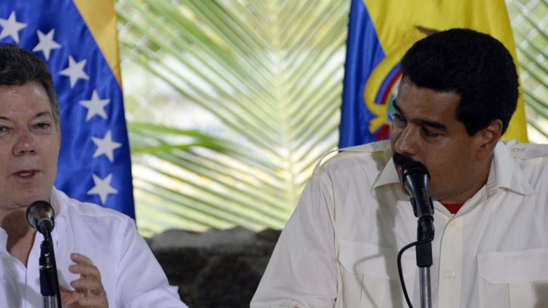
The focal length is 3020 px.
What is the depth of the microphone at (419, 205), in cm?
549.2
